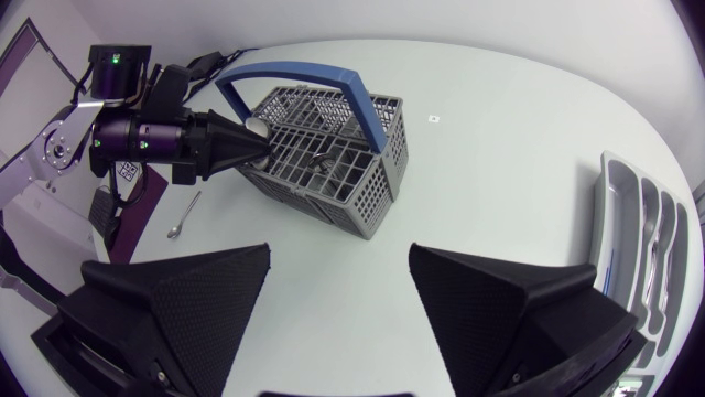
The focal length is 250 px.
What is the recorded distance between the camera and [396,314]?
271mm

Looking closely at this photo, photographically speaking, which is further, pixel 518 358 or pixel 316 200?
pixel 316 200

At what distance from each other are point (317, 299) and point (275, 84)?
0.534 metres

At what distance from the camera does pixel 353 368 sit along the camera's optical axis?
250 mm

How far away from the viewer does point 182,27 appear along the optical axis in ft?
2.637

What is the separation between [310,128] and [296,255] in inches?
7.17

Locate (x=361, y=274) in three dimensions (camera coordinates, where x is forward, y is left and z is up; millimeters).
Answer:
(311, -25, -114)

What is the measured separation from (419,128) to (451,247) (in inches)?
8.03

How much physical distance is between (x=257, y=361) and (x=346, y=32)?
0.779 m

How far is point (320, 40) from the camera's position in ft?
2.225

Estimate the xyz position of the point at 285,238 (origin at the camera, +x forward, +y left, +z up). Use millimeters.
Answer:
(371, 86, -81)

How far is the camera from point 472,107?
0.384 meters

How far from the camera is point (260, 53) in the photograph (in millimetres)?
767

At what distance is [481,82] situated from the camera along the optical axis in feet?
1.330

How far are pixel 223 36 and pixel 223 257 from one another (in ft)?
3.499

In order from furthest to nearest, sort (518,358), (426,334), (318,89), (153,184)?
(153,184)
(318,89)
(426,334)
(518,358)

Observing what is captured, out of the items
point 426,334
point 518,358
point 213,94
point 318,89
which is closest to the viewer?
point 518,358

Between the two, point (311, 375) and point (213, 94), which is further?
point (213, 94)

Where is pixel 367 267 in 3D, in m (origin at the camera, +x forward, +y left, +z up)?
(0.313, -0.033, -0.106)

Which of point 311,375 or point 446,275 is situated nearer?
point 446,275

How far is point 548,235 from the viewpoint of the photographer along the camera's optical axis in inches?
9.71

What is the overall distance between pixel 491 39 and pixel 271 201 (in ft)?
1.954

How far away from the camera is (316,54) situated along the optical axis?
62.6 centimetres
